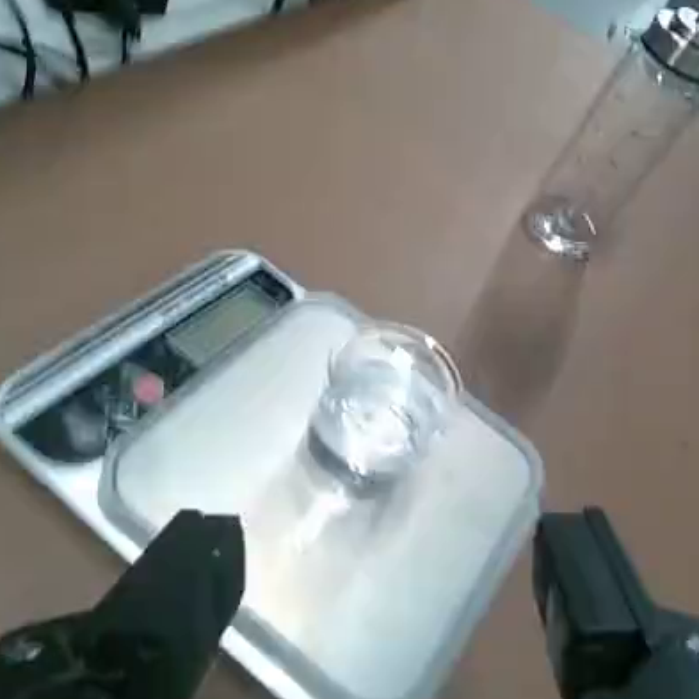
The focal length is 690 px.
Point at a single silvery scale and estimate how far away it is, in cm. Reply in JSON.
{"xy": [219, 459], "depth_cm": 27.1}
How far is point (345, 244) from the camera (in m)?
0.421
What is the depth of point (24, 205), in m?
0.350
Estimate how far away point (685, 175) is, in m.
0.661
